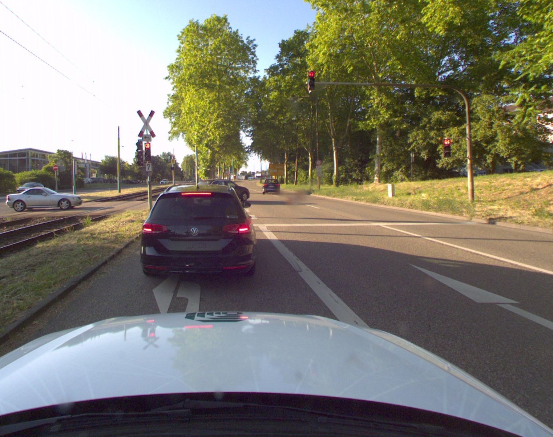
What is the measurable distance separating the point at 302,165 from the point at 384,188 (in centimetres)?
5062

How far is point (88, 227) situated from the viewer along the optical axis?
1034 centimetres

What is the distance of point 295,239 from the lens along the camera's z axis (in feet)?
30.0

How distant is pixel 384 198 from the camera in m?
22.6

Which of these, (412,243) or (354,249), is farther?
(412,243)

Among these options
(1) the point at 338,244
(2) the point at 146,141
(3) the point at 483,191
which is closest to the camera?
(1) the point at 338,244

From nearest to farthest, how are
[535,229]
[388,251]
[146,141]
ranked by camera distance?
[388,251]
[535,229]
[146,141]

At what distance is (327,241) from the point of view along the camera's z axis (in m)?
9.06

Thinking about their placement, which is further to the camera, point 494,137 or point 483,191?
point 494,137

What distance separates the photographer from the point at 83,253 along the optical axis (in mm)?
6257

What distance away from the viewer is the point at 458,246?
883cm

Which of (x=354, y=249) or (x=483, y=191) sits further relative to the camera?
(x=483, y=191)

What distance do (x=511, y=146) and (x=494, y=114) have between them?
3.31 meters

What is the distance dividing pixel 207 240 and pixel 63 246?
169 inches

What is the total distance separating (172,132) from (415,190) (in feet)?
157

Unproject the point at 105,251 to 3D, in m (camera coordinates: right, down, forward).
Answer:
(-3.49, 0.68, 6.76)

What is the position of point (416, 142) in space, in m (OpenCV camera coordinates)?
(10.73, -6.11, 30.18)

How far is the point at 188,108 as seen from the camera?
3761 cm

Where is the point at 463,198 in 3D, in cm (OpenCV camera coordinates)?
(839, -106, 1835)

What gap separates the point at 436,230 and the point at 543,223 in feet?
10.3

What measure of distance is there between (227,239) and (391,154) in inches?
1424

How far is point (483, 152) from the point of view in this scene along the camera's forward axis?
3095 centimetres

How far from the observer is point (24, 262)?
18.3ft
